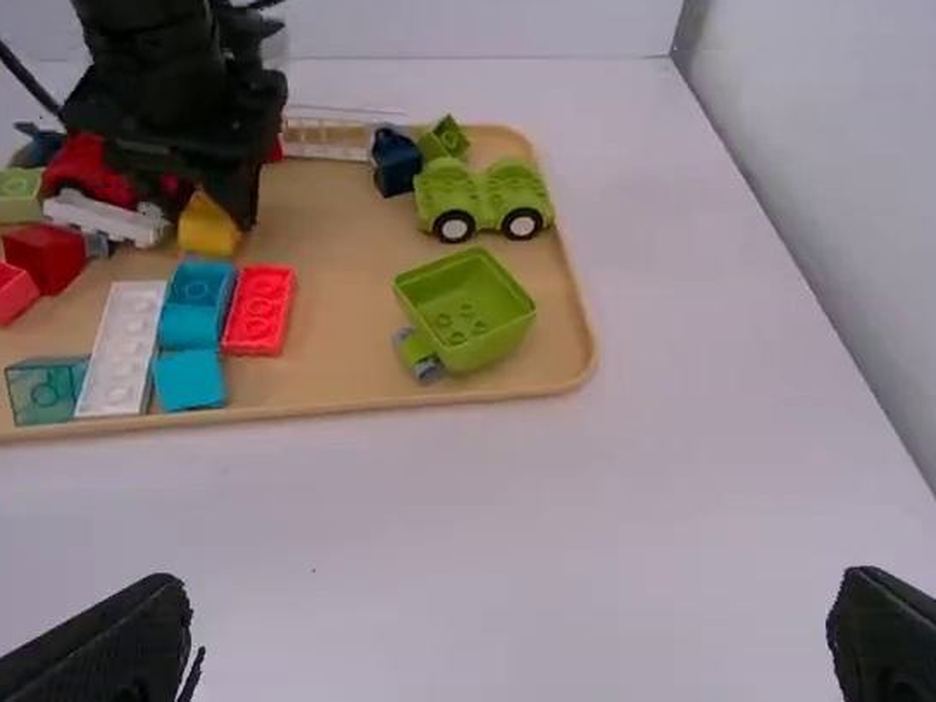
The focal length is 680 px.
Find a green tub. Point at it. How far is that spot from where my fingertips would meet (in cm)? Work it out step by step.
Where the fingertips would meet: pixel (515, 609), depth ≈ 9.5 cm
Green tub: pixel (466, 309), depth ≈ 41.0 cm
Forward = object depth - fingertip depth = 41.0 - 9.5 = 31.5 cm
Right of the fingertips ≈ -2.8 cm
Down from the fingertips ≈ -6.6 cm
Distance = sqrt(forward^2 + right^2 + down^2) = sqrt(31.5^2 + (-2.8)^2 + (-6.6)^2) = 32.3 cm
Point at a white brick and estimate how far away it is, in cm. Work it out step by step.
Location: (123, 349)
Opposite edges: (94, 345), (154, 354)
Size in pixels = sqrt((154 - 94)^2 + (354 - 345)^2) = 61 px
True size ≈ 3.5 cm
Depth = focal length * true size / size in pixels = 680 * 3.5 / 61 = 39.0 cm
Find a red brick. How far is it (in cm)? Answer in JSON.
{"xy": [259, 309], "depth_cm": 41.0}
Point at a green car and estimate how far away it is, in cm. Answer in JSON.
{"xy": [483, 202], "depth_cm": 47.7}
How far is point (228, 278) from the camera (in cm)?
40.7
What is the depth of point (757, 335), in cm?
45.6
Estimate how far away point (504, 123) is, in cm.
58.2
